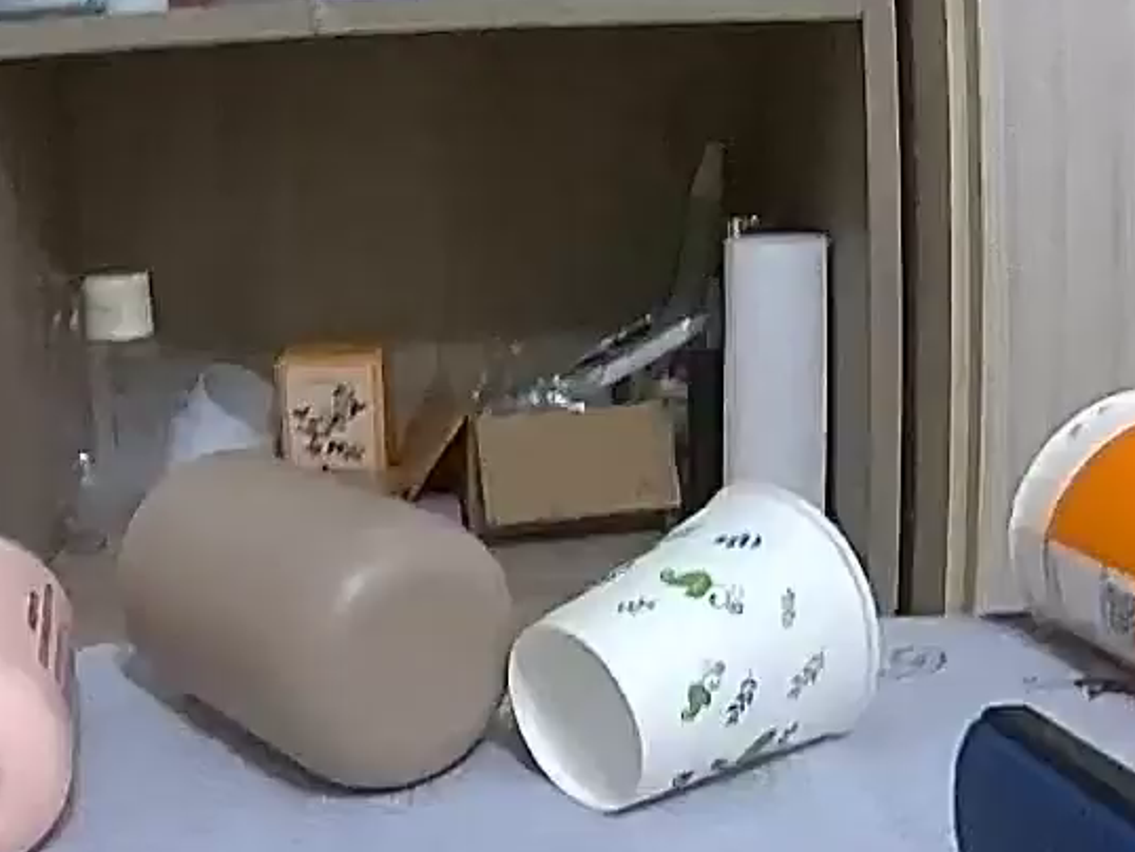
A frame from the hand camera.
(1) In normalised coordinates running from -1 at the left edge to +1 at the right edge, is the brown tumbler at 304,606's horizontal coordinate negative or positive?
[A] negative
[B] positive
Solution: A
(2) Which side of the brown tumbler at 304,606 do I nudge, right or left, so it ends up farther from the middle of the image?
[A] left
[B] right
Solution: B
